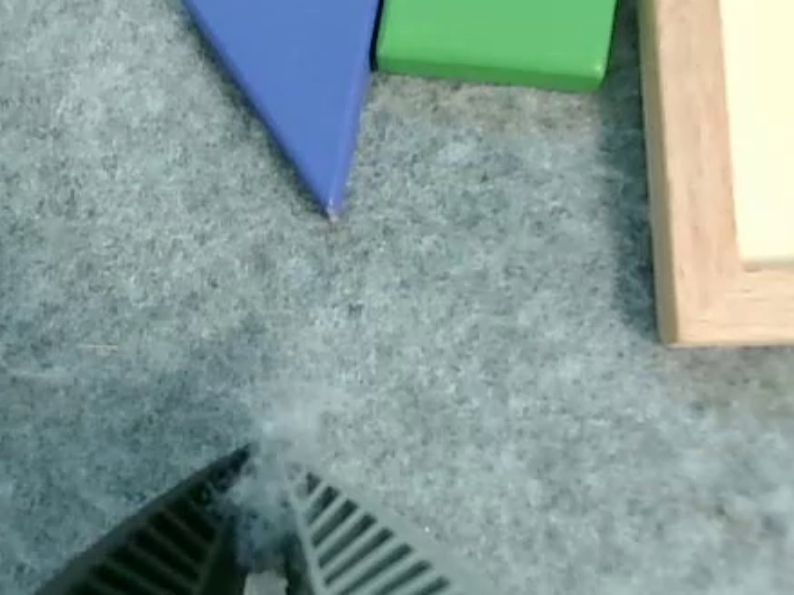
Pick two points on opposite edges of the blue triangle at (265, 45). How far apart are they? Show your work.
Real size ≈ 2.8 cm
Edge pixels: (206, 36), (370, 62)
Size in pixels = √((370 − 206)² + (62 − 36)²) = 166 px
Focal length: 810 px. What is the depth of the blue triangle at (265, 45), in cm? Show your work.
Distance = focal length × real size / size in pixels = 810 × 2.8 / 166 = 13.7 cm
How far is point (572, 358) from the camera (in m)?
0.13
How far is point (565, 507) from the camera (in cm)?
12.5
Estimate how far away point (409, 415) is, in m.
0.13
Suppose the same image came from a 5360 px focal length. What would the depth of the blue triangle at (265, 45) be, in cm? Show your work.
Distance = focal length × real size / size in pixels = 5360 × 2.8 / 166 = 90.4 cm
